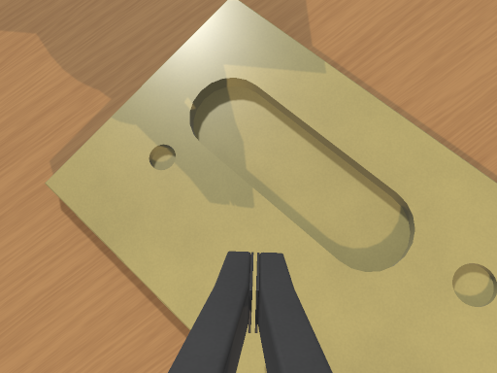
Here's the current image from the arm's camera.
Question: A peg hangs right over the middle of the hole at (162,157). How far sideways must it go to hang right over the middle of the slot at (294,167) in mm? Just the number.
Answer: 54

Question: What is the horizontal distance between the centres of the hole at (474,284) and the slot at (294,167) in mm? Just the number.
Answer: 76

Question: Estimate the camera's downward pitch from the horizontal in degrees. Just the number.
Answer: 73

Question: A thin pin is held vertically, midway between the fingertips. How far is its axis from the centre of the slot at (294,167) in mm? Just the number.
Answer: 44

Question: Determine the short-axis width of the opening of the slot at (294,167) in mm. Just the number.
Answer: 34

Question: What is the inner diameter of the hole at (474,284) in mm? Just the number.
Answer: 15

